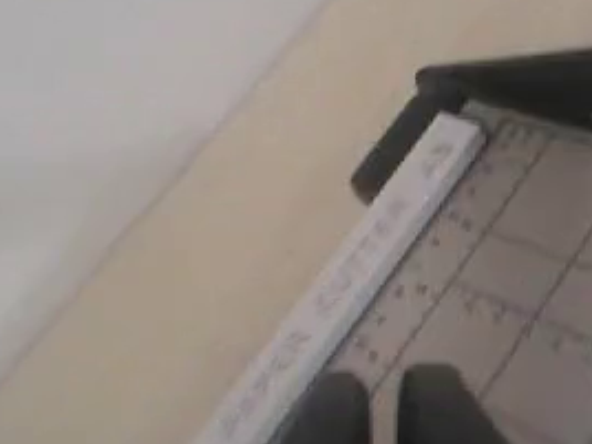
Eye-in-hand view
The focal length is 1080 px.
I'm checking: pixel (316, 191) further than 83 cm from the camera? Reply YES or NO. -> NO.
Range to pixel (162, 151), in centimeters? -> About 46 cm.
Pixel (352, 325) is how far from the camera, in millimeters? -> About 328 mm.
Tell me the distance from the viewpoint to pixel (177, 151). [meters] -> About 0.47 m.
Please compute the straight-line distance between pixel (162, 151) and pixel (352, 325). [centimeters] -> About 17 cm.
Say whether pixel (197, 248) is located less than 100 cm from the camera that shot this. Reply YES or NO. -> YES.
